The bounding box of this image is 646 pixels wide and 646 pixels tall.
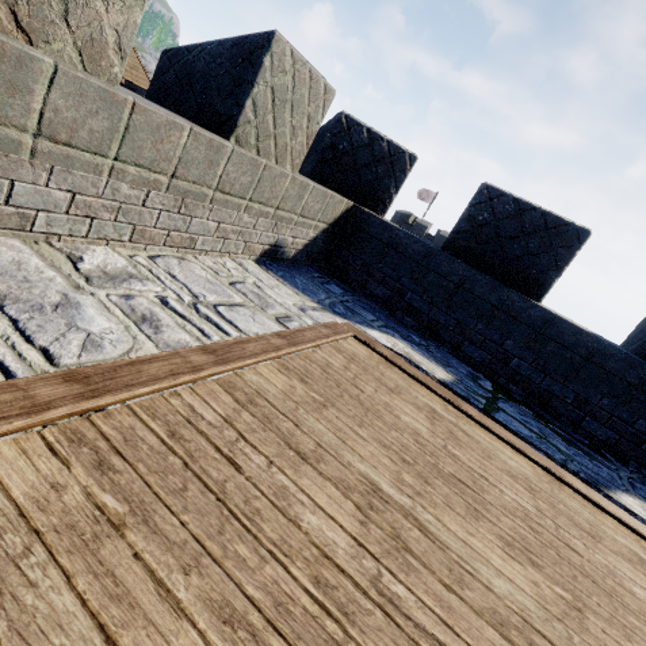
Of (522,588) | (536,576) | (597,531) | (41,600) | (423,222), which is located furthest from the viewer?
(423,222)

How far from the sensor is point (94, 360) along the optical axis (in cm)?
184

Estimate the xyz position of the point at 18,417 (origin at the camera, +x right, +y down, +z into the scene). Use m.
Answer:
(-1.00, 0.31, 1.33)

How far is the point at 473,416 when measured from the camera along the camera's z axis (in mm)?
3779

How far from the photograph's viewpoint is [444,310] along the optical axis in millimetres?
5724

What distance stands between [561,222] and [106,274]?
505 centimetres

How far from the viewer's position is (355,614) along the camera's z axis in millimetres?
1461

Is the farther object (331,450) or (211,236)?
(211,236)

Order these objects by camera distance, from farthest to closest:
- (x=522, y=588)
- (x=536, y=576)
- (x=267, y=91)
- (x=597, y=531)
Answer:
(x=267, y=91) > (x=597, y=531) > (x=536, y=576) > (x=522, y=588)

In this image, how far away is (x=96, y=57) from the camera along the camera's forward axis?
248 cm

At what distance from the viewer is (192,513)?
1.44 metres

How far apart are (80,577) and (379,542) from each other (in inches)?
45.6

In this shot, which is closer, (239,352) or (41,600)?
(41,600)

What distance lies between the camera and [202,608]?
1192 millimetres

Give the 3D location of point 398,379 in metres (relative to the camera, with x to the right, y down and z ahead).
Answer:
(0.62, 0.47, 3.74)

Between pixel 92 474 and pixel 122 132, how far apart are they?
2180mm

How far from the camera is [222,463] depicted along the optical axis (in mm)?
1726

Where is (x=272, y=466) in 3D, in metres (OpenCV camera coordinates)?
(-0.22, 0.62, 1.88)

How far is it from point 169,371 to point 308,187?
339 cm

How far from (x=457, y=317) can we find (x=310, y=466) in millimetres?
4103

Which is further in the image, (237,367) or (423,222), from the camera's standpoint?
(423,222)

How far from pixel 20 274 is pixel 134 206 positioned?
110 centimetres

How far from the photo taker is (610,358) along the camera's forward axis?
5.07 metres
